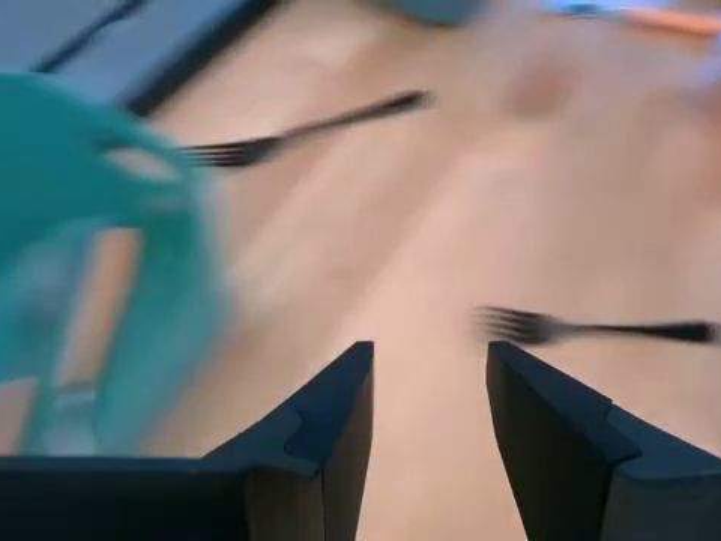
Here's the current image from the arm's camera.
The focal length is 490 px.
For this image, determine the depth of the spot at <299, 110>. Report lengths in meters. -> Close to 0.419 meters.
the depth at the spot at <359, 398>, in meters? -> It's roughly 0.078 meters from the lens.
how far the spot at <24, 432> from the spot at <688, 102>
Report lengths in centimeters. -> Around 57.4 centimeters, point to point.
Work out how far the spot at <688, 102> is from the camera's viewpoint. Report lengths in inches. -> I'd estimate 16.8 inches.
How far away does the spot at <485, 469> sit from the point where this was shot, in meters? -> Its depth is about 0.288 meters.
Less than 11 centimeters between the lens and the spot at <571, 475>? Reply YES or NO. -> YES
